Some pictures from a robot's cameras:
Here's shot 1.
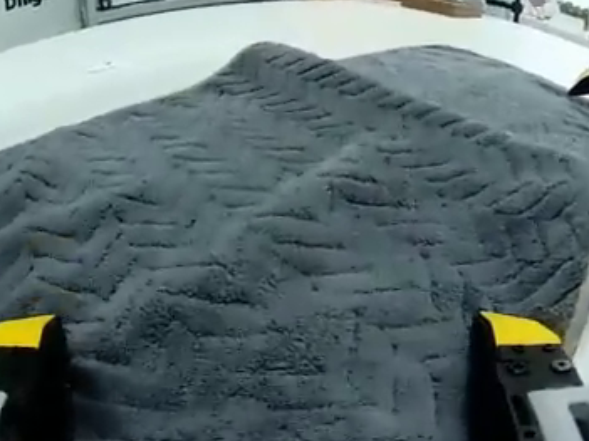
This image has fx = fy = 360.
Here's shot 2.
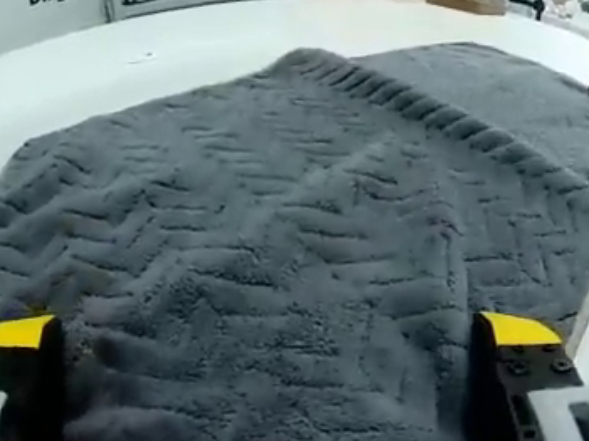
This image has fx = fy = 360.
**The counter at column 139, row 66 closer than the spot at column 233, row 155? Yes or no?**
No

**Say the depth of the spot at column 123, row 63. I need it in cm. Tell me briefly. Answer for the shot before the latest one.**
The depth is 41.4 cm.

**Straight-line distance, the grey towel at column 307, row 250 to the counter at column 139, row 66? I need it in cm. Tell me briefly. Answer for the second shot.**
I get 37.8 cm.

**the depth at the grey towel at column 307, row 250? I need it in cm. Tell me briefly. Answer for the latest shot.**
Depth: 15.4 cm.

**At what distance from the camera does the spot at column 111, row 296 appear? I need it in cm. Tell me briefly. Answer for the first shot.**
The depth is 12.3 cm.

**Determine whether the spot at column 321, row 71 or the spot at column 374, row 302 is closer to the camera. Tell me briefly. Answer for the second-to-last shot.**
It's the spot at column 374, row 302.

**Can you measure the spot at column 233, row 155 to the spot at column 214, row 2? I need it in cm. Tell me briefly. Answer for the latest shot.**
I get 239.7 cm.

